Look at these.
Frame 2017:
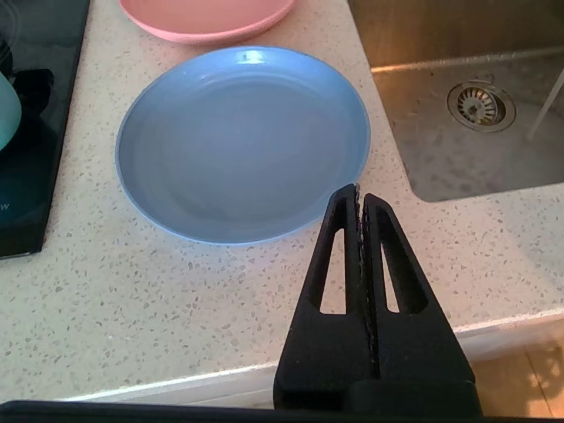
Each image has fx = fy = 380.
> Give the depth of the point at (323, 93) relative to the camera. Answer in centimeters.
33.4
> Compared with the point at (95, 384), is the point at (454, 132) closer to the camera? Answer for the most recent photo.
no
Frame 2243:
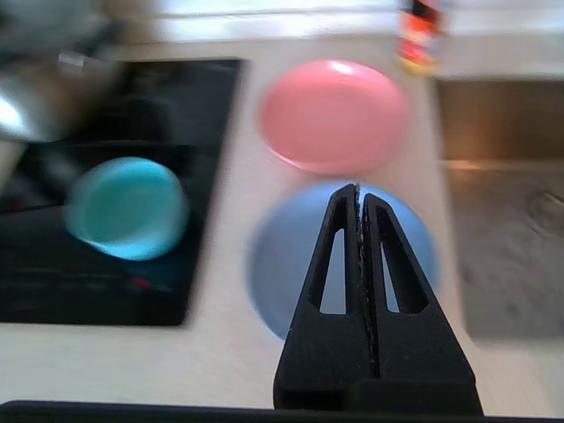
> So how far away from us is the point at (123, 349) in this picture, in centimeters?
42.2
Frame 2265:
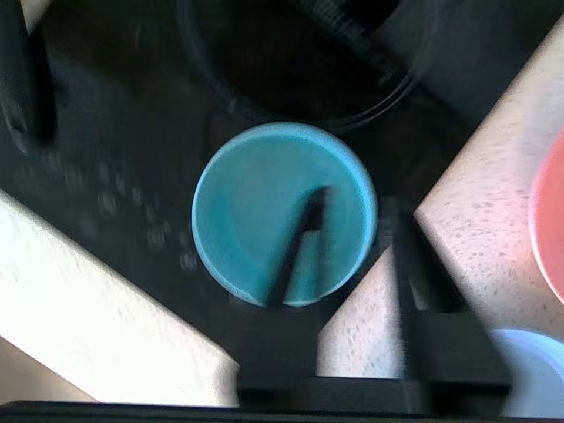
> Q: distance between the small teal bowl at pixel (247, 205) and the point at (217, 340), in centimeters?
11.6
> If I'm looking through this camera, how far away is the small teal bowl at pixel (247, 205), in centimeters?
27.9
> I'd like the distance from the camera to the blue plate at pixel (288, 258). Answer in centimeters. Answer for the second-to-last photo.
42.2
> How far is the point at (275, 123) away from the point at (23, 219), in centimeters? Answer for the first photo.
20.4
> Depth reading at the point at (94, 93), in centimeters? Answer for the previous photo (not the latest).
59.6
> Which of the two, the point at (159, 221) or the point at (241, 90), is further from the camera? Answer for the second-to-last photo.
point at (241, 90)
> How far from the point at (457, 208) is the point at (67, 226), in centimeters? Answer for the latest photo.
29.6
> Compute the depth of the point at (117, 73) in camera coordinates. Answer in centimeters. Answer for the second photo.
65.0
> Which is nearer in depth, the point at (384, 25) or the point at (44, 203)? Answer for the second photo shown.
point at (44, 203)
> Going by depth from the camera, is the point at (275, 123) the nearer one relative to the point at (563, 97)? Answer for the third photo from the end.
yes
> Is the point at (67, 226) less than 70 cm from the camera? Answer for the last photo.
yes
